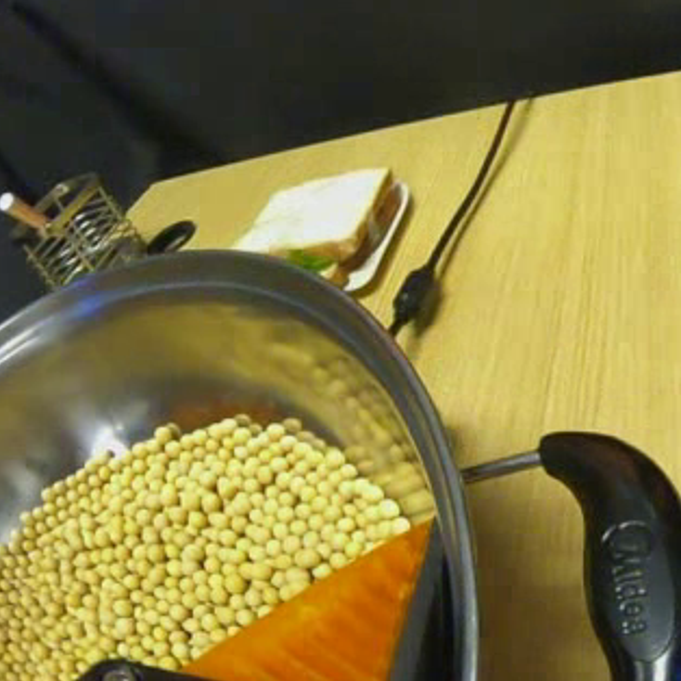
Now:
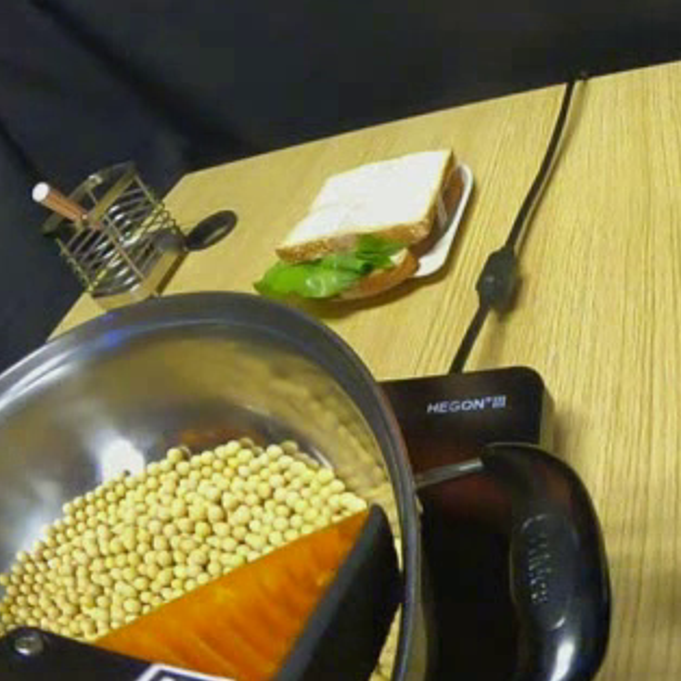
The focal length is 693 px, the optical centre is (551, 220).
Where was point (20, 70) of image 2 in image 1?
out of view
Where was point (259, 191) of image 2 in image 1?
[216, 203]
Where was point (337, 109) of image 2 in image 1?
[296, 122]
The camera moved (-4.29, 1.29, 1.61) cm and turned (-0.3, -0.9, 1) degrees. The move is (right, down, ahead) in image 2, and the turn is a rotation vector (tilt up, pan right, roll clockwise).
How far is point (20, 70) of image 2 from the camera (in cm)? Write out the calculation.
In image 1: out of view, so can't triangulate
Depth ~ 66.3 cm
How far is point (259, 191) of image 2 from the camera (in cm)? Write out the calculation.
In image 1: (216, 203)
Lens distortion: too large to triangulate
Depth ~ 58.9 cm
